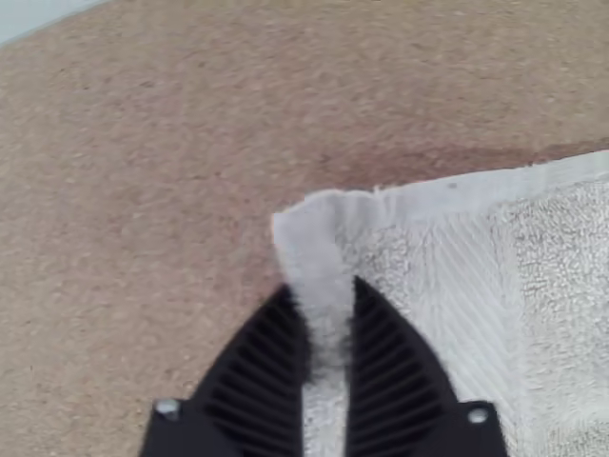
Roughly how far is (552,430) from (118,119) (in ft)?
0.469

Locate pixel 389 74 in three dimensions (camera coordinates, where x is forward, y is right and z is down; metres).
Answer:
(0.125, 0.015, -0.040)

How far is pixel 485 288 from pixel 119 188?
9.6cm

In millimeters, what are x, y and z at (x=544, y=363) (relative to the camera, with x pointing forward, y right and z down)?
(122, 56, 32)

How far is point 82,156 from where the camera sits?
126 millimetres

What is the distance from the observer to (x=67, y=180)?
0.126 m

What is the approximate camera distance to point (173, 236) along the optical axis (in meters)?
0.125

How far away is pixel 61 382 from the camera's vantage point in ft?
0.407

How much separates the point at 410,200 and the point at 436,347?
0.036m

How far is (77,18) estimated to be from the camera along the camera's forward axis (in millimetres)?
127

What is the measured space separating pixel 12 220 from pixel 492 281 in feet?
0.436

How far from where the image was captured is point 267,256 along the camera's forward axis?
0.407 feet

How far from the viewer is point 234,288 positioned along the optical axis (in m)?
0.124

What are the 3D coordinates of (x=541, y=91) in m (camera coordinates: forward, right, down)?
(0.124, 0.057, -0.039)

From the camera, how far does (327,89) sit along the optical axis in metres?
0.125

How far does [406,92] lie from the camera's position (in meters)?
0.124

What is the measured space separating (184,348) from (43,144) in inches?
2.78

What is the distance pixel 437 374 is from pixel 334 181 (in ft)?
0.167
